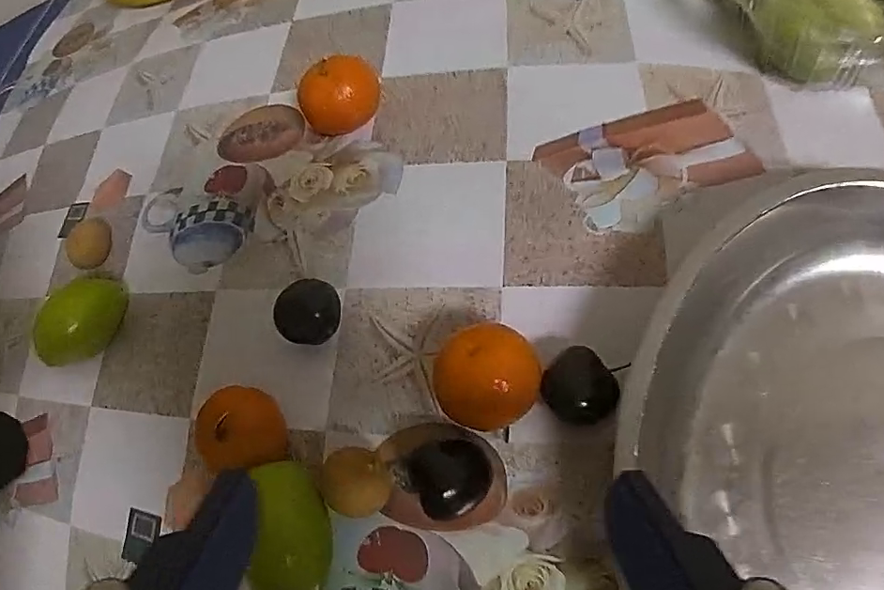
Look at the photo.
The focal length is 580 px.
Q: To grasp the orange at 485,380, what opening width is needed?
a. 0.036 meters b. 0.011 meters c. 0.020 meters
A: a
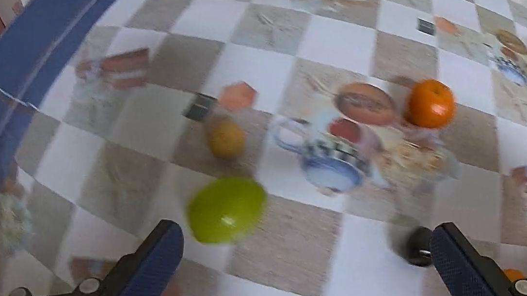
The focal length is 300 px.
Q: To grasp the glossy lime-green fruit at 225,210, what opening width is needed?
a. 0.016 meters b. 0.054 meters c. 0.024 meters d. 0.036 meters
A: d
